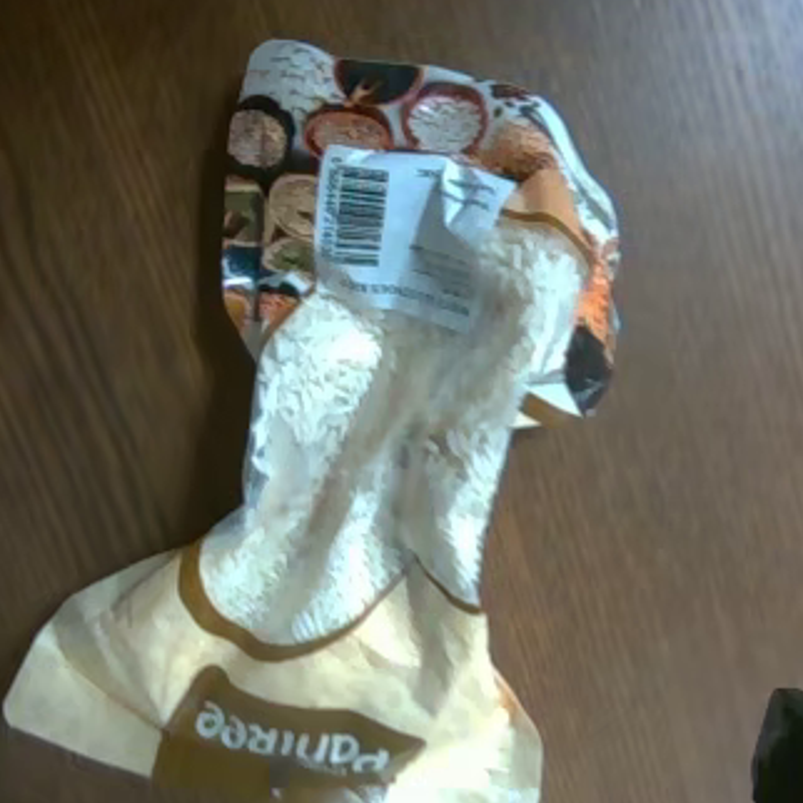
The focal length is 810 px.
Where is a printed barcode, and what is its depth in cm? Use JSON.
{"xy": [357, 188], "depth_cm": 19.9}
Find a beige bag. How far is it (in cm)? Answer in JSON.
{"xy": [263, 672], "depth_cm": 20.6}
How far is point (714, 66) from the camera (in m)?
0.21
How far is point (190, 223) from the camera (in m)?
0.23
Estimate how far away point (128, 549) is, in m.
0.25
